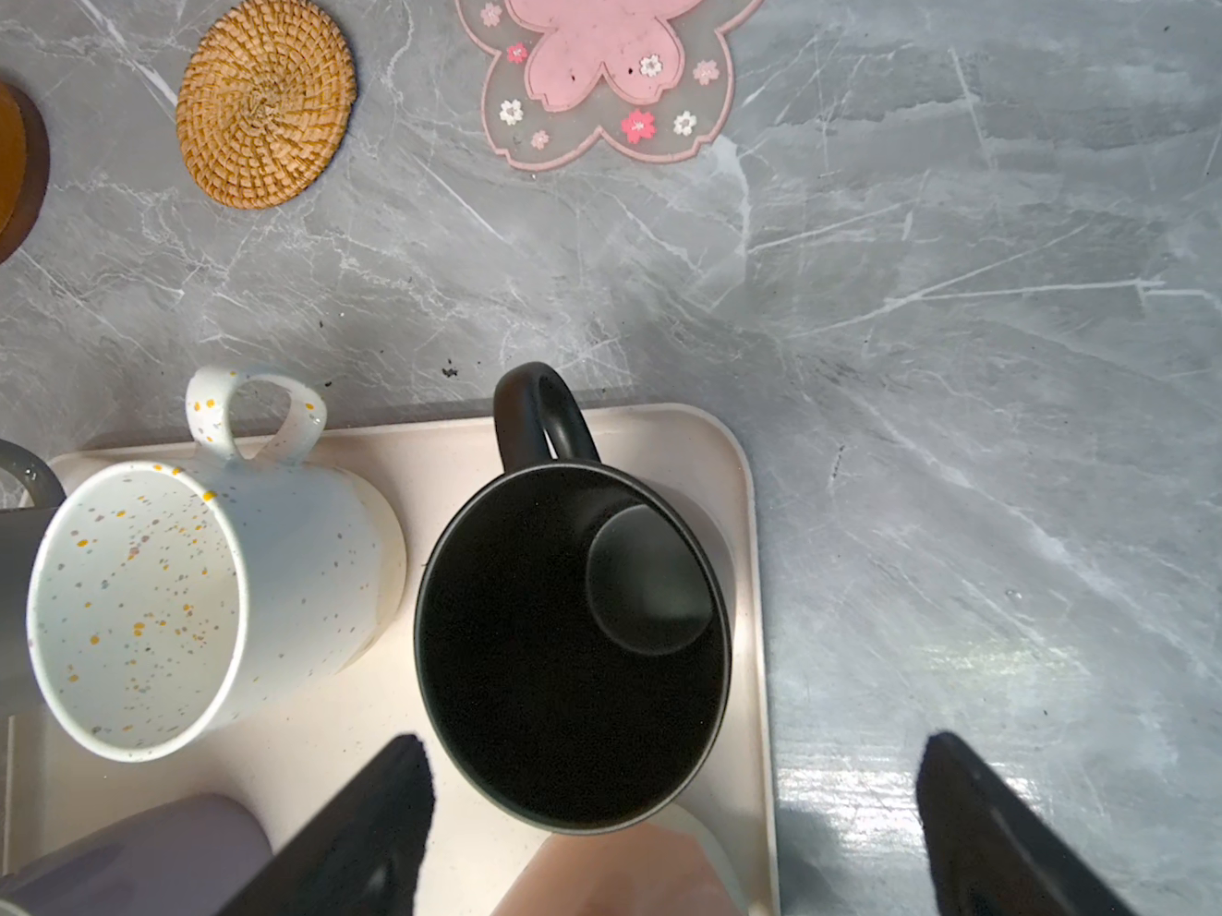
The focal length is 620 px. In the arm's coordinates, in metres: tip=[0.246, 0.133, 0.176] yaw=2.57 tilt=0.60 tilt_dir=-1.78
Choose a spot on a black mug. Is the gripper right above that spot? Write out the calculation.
Black mug: pixel (574, 619)
Where the gripper would land: (757, 585)
Error right in the image: about -0.071 m
Error up in the image: about -0.014 m
Image right, in the arm's axes = (cos(yaw), sin(yaw)) = (cos(2.57), sin(2.57)) = (-0.841, 0.541)
Image up, in the arm's axes = (-sin(yaw), cos(yaw)) = (-0.541, -0.841)
Move = error right * image right + error up * image up = -0.071 * (-0.841, 0.541) + (-0.014) * (-0.541, -0.841) = (0.067, -0.027) m
Goal = tip + move = (0.246, 0.133) + (0.067, -0.027) = (0.313, 0.106) m
Length of the move = sqrt(0.067^2 + (-0.027)^2) = 0.072 m
Lined up (within 0.02 m)? 0.072 >= 0.02, so no
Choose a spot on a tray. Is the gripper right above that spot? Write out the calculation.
Tray: pixel (296, 749)
Where the gripper would land: (757, 585)
Error right in the image: about -0.216 m
Error up in the image: about -0.081 m
Image right, in the arm's axes = (cos(yaw), sin(yaw)) = (cos(2.57), sin(2.57)) = (-0.841, 0.541)
Image up, in the arm's axes = (-sin(yaw), cos(yaw)) = (-0.541, -0.841)
Move = error right * image right + error up * image up = -0.216 * (-0.841, 0.541) + (-0.081) * (-0.541, -0.841) = (0.225, -0.049) m
Goal = tip + move = (0.246, 0.133) + (0.225, -0.049) = (0.471, 0.084) m
Length of the move = sqrt(0.225^2 + (-0.049)^2) = 0.230 m
Lined up (within 0.02 m)? 0.230 >= 0.02, so no
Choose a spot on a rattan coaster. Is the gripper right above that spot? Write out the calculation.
Rattan coaster: pixel (265, 99)
Where the gripper would land: (757, 585)
Error right in the image: about -0.250 m
Error up in the image: about 0.220 m
Image right, in the arm's axes = (cos(yaw), sin(yaw)) = (cos(2.57), sin(2.57)) = (-0.841, 0.541)
Image up, in the arm's axes = (-sin(yaw), cos(yaw)) = (-0.541, -0.841)
Move = error right * image right + error up * image up = -0.250 * (-0.841, 0.541) + 0.220 * (-0.541, -0.841) = (0.091, -0.320) m
Goal = tip + move = (0.246, 0.133) + (0.091, -0.320) = (0.337, -0.187) m
Length of the move = sqrt(0.091^2 + (-0.320)^2) = 0.333 m
Lined up (within 0.02 m)? 0.333 >= 0.02, so no
